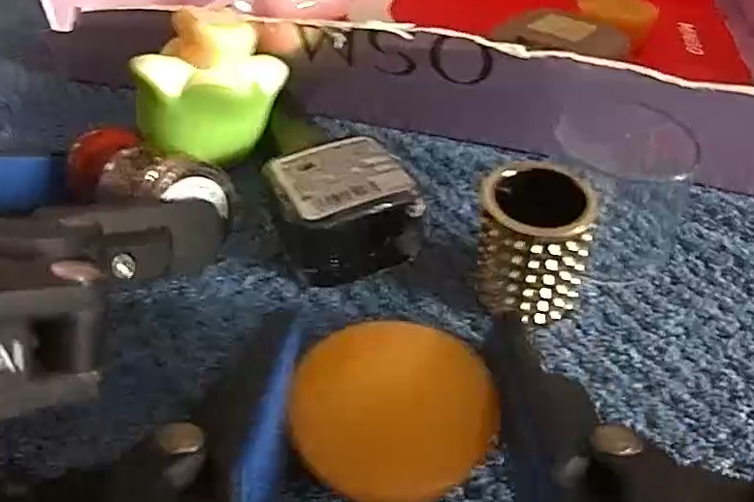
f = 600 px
[INFO] the studded gold cup measured width: 0.024m.
[INFO] est. length of the studded gold cup: 0.038m.
